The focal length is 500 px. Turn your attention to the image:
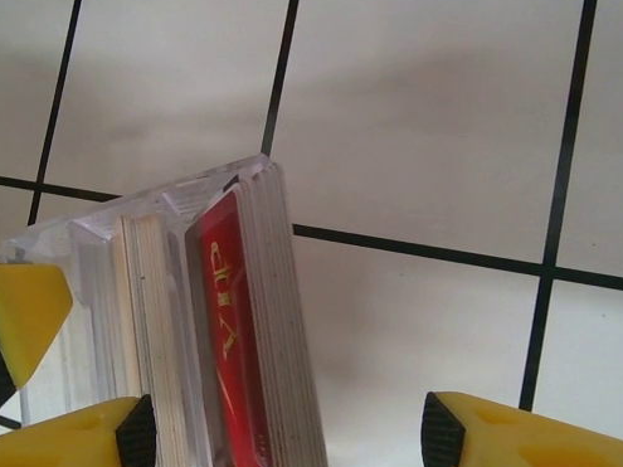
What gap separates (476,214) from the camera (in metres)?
0.17

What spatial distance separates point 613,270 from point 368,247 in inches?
2.94

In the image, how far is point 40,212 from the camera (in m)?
0.20

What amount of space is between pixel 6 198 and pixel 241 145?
111mm

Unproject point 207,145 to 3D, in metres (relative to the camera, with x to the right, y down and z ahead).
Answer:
(-0.041, -0.034, 0.191)

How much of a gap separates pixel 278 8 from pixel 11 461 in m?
0.17

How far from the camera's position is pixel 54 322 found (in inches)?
5.69

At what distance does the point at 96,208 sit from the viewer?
7.62 inches

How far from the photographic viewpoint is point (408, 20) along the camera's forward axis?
17.8cm

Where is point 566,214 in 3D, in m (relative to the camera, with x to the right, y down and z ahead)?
(0.080, -0.006, 0.161)

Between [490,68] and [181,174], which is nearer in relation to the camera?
[490,68]

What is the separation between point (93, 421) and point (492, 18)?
0.17 metres

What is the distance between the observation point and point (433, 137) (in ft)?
0.57

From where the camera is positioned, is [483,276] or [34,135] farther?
[34,135]

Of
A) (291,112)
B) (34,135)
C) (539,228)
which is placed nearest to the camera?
(539,228)

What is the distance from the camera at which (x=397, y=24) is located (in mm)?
179

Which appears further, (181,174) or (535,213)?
(181,174)

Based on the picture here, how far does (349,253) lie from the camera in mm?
175

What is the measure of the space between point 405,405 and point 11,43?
0.23 m

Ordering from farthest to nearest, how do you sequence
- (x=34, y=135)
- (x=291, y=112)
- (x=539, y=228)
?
(x=34, y=135) → (x=291, y=112) → (x=539, y=228)

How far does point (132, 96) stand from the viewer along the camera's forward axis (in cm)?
20.0

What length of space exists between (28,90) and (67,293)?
11.1 cm

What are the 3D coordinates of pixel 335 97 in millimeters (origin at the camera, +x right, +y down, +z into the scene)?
(8, -49, 181)
